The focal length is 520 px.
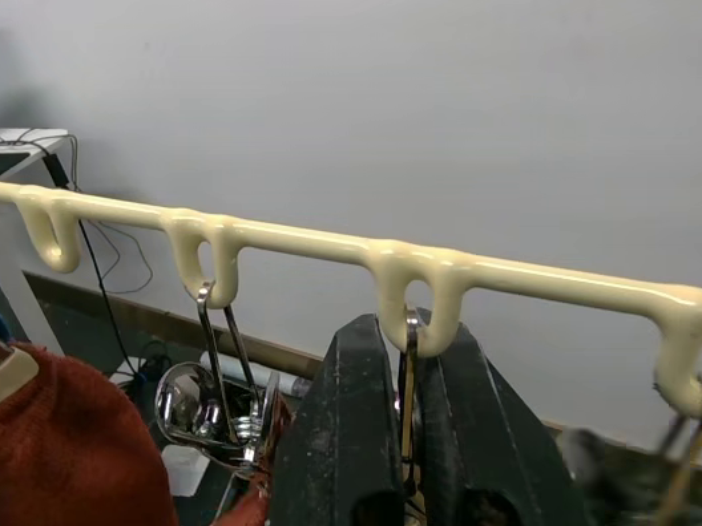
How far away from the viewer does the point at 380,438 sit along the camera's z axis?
0.211 feet

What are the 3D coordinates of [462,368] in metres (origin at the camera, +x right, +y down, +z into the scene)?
(0.016, 0.016, 0.076)

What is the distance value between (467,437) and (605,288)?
3.0cm

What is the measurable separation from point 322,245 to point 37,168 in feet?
3.641

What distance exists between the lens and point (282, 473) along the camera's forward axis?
63mm

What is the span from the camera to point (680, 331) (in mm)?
75

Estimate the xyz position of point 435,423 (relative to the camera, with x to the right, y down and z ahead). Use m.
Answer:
(0.012, 0.022, 0.071)

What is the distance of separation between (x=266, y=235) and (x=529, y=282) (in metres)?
0.044

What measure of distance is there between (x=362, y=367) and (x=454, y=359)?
0.014m

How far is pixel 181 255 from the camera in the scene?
99mm

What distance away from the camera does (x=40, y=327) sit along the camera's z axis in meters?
1.011

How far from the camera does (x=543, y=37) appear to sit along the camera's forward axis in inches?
26.99

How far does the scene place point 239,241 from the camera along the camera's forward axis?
3.73 inches

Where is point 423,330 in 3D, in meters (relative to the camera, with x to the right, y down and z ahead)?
(0.011, 0.011, 0.081)

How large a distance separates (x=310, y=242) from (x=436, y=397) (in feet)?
0.108

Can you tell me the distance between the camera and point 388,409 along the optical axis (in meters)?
0.069

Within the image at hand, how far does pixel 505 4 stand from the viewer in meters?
0.682
